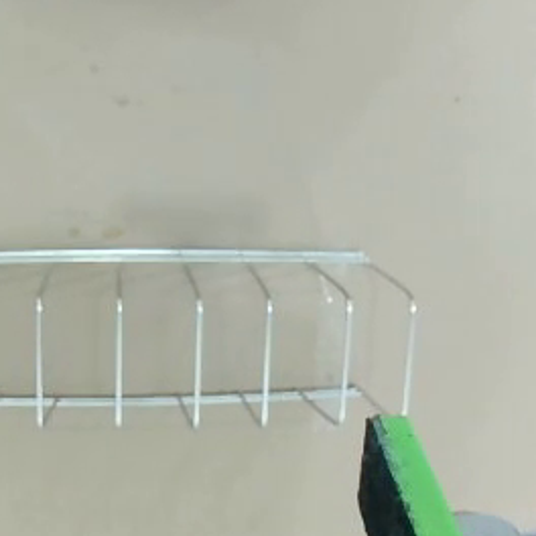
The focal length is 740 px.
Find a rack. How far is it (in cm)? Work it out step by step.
Position in the image: (191, 331)
Opposite edges: (116, 250), (116, 425)
Span in pixels = 425 - 250 = 175 px
True span: about 10.7 cm
Depth = focal length * true span / span in pixels = 740 * 10.7 / 175 = 45.2 cm
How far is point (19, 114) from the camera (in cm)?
43.1
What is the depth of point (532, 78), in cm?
43.3
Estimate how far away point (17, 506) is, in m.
0.451
